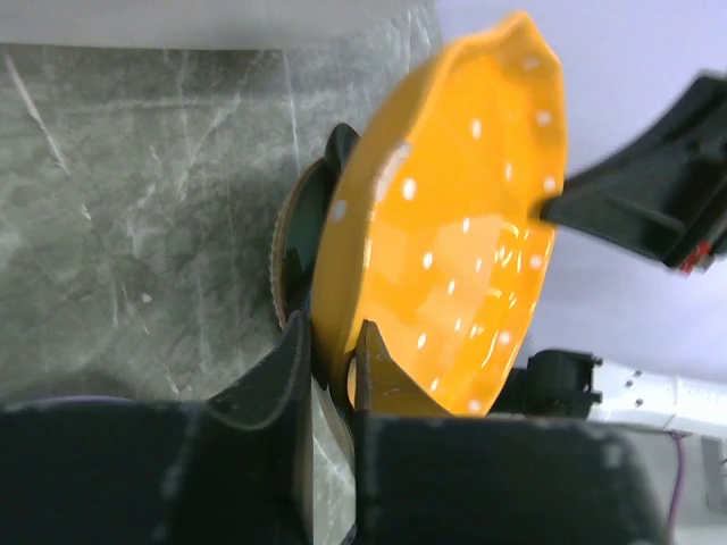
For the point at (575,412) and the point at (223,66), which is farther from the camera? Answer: The point at (575,412) is more distant.
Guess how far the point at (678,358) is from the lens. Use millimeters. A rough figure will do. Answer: Roughly 745 mm.
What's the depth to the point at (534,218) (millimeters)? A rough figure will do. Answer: I'd say 254 mm.
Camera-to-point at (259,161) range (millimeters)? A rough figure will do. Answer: 340 mm, roughly.
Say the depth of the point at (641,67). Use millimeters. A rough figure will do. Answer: Around 601 mm.
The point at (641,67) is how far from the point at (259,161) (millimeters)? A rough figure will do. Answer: 565 mm
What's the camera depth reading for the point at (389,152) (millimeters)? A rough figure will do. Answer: Maybe 119 mm.
